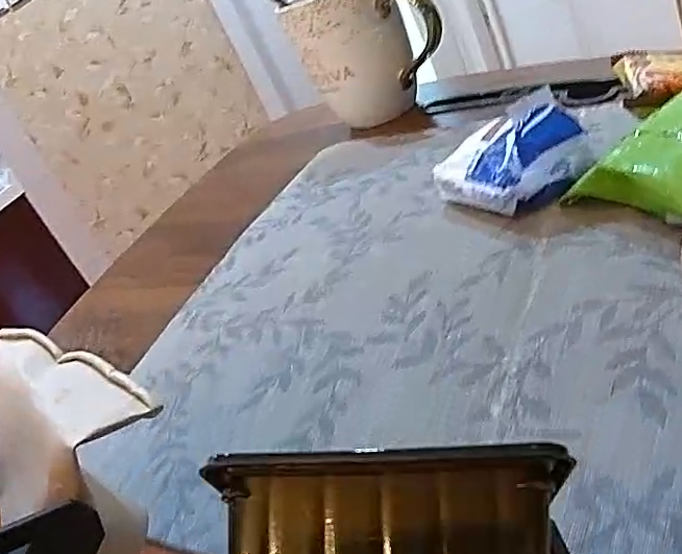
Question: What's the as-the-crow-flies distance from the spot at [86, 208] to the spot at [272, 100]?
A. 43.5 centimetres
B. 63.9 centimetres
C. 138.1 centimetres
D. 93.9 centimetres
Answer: B

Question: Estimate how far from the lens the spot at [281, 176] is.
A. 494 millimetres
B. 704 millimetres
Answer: A

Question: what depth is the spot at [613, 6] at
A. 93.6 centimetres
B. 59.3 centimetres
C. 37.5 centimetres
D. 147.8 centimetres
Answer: D

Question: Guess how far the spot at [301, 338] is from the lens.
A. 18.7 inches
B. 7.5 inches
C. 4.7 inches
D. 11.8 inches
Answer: D

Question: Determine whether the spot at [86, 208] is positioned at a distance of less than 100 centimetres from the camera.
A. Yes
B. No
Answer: B

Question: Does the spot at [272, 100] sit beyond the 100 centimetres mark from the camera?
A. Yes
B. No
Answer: A

